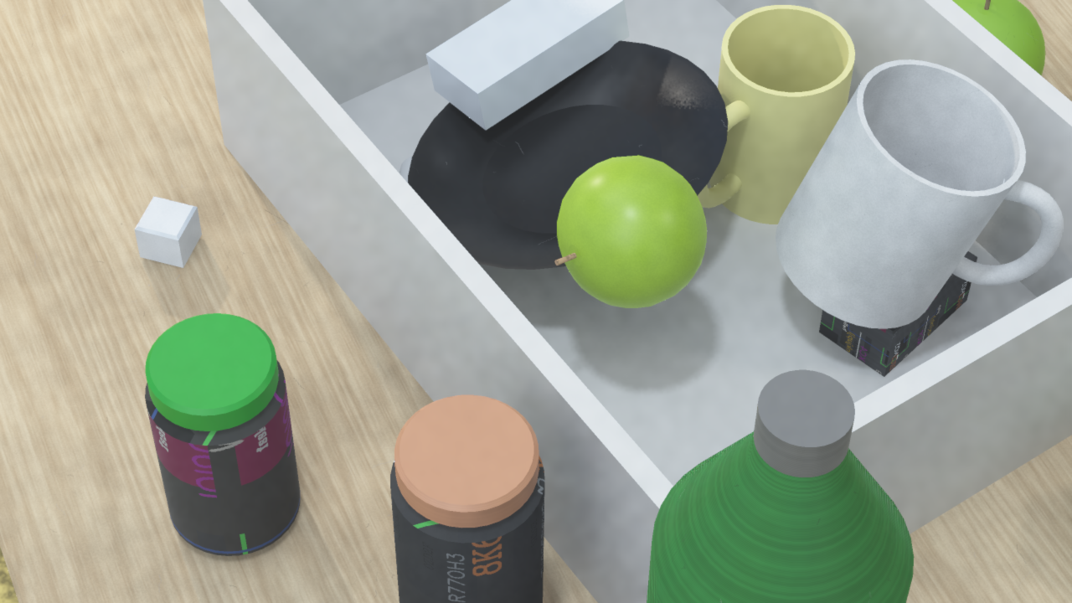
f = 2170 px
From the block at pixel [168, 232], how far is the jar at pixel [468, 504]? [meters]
0.315 metres
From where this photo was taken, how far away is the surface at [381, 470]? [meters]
About 1.034 metres.
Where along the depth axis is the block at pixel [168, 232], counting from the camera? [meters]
It's 1.098 metres away.
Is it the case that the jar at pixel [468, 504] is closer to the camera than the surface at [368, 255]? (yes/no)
Yes
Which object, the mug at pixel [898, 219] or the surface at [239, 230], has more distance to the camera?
It's the surface at [239, 230].
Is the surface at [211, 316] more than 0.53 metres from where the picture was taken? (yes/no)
Yes
